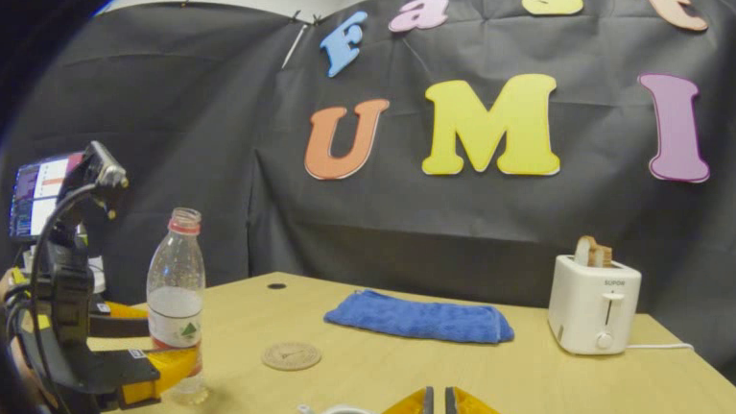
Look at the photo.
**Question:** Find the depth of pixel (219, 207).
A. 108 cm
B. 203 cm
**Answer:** A

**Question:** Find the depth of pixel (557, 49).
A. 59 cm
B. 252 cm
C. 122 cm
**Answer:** A

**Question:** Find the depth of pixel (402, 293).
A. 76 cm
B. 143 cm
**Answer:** A

